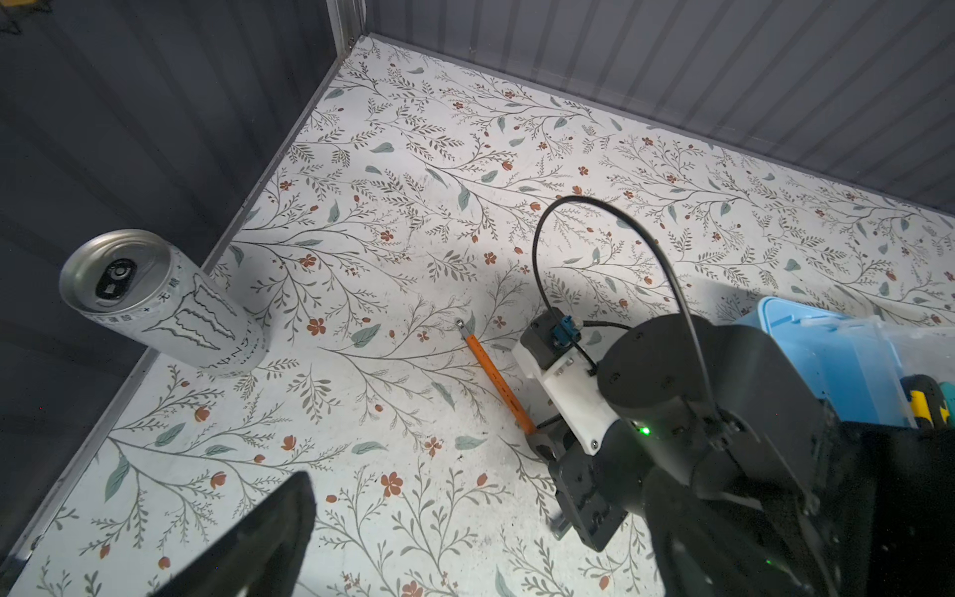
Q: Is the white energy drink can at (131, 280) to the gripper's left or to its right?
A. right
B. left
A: B
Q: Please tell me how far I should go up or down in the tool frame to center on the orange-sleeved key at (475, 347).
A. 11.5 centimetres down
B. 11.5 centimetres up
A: A
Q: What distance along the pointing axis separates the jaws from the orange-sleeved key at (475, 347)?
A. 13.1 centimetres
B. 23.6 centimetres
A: B
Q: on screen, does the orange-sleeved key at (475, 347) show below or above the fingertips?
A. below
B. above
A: B
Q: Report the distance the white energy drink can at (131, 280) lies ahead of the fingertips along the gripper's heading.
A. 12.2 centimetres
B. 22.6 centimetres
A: A
